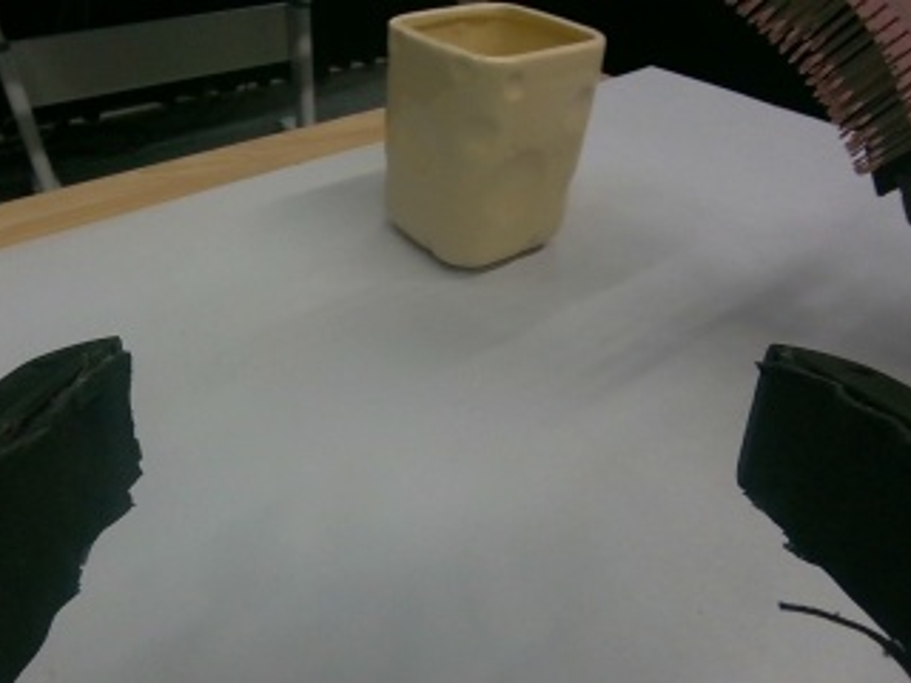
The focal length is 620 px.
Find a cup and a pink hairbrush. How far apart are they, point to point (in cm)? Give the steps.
Cup: pixel (493, 64), depth: about 25.4 cm
Pink hairbrush: pixel (878, 52), depth: about 17.6 cm
Offset in the image plane: about 10.1 cm
Depth offset = 25.4 - 17.6 = 7.8 cm
Total distance = sqrt(offset in the image plane^2 + depth offset^2) = sqrt(10.1^2 + 7.8^2) = 12.8 cm
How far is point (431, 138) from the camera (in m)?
0.292
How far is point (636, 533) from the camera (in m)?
0.214
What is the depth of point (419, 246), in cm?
34.8
